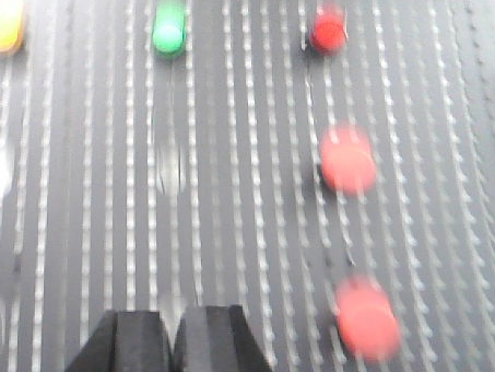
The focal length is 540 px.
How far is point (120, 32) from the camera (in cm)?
44.1
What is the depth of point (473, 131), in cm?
40.9
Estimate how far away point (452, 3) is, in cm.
44.2
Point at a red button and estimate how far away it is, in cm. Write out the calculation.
Location: (348, 160)
Edge pixels: (321, 161), (373, 157)
Size in pixels = sqrt((373 - 321)^2 + (161 - 157)^2) = 52 px
Actual size ≈ 3.5 cm
Distance from the camera = focal length * actual size / size in pixels = 540 * 3.5 / 52 = 36.3 cm
